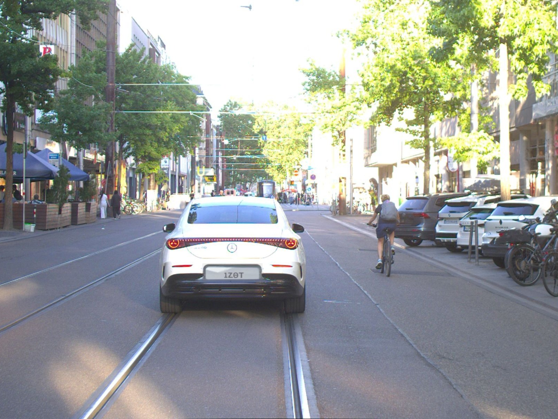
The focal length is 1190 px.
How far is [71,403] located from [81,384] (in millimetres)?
961

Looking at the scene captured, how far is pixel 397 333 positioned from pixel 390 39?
28313mm

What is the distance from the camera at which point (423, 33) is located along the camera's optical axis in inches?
1750

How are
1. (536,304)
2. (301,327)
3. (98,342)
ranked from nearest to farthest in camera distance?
(98,342) → (301,327) → (536,304)

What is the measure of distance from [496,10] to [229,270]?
50.7 ft

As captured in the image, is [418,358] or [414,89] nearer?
[418,358]

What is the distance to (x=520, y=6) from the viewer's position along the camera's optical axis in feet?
91.4

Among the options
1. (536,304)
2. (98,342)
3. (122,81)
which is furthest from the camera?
(122,81)

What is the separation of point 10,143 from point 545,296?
107ft

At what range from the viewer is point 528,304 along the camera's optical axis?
58.4 feet

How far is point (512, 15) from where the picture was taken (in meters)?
28.3

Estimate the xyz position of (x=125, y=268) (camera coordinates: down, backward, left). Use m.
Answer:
(1.15, -23.43, 3.01)

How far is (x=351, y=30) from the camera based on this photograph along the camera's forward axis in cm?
4420

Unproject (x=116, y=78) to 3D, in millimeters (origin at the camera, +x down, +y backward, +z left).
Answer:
(-6521, -59780, 8148)

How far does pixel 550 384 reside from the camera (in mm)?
10127

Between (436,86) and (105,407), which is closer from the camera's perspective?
(105,407)

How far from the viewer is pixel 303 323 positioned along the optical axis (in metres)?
14.1

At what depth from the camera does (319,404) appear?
869 centimetres

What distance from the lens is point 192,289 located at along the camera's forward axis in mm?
13847

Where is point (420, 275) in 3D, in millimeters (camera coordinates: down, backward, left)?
(1274, -23240, -2749)

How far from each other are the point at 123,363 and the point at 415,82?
108ft

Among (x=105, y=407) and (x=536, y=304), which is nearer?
(x=105, y=407)

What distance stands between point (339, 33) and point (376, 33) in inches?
83.8
